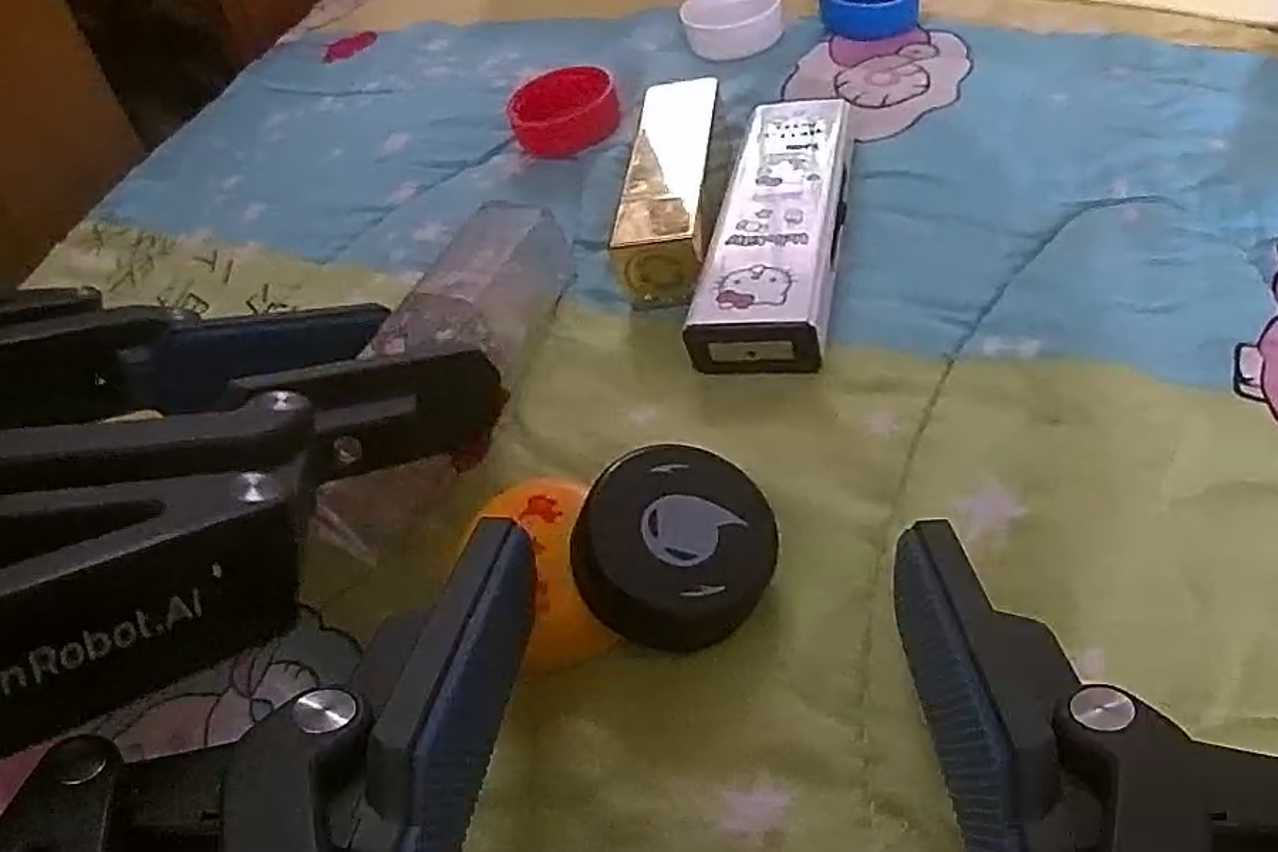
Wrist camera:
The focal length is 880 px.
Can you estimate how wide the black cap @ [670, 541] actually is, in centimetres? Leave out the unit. 2.8
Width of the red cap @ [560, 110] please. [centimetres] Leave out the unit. 2.9
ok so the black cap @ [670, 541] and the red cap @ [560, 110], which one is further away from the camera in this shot red cap
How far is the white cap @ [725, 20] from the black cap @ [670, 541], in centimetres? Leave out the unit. 18.2
